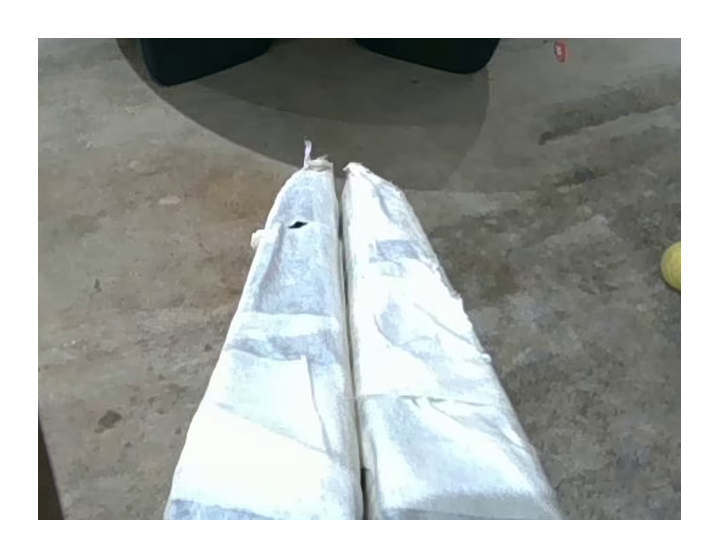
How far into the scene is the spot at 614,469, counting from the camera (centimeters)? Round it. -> About 87 centimeters.
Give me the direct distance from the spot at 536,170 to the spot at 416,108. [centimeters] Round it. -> About 21 centimeters.
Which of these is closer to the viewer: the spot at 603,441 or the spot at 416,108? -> The spot at 603,441.
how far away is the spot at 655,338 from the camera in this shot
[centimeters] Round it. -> About 99 centimeters.
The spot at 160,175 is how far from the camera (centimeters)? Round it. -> About 108 centimeters.
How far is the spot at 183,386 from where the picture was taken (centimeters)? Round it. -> About 86 centimeters.
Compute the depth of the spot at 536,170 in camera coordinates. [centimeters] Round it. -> About 118 centimeters.
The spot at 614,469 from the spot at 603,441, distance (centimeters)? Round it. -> About 3 centimeters.
